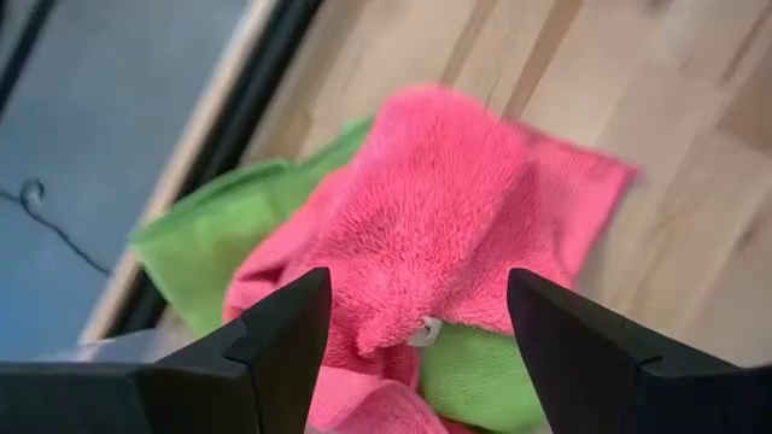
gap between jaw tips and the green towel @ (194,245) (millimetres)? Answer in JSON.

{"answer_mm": 150}

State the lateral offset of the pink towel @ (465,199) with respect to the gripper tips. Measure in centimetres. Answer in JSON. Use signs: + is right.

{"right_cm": 2.4}

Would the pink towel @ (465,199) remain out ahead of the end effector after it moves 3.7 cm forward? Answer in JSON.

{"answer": true}

